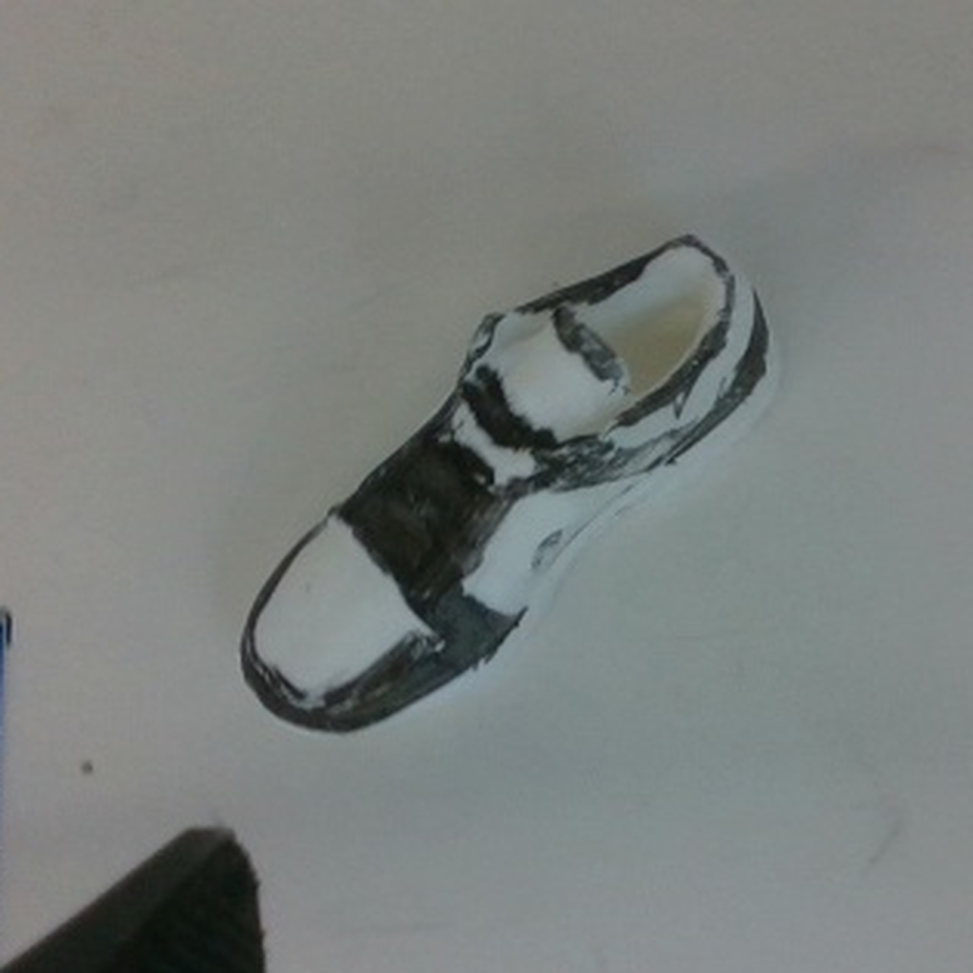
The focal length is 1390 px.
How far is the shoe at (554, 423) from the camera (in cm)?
33.9
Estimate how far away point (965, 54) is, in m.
0.414
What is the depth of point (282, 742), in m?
0.373
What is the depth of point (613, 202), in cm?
41.3
